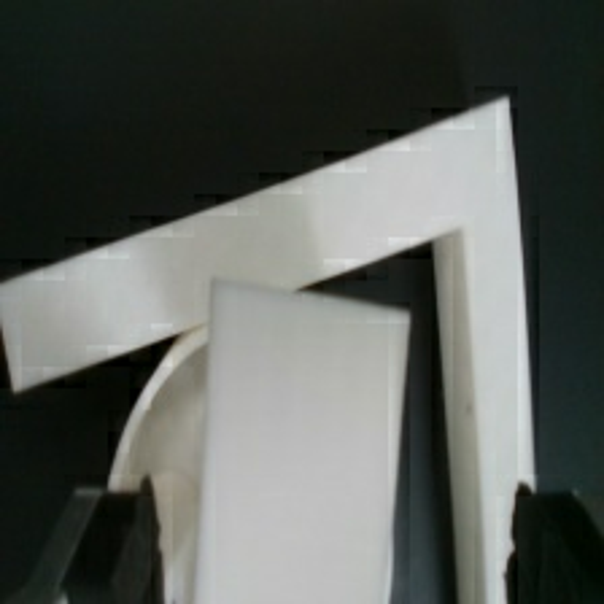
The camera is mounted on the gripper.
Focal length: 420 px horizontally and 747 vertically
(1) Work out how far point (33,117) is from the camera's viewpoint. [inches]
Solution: 6.2 inches
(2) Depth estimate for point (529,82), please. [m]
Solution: 0.172 metres
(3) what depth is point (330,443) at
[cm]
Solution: 7.4 centimetres
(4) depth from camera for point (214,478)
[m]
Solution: 0.074 metres
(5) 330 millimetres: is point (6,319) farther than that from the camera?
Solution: no
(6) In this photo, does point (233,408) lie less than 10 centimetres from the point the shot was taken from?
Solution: yes
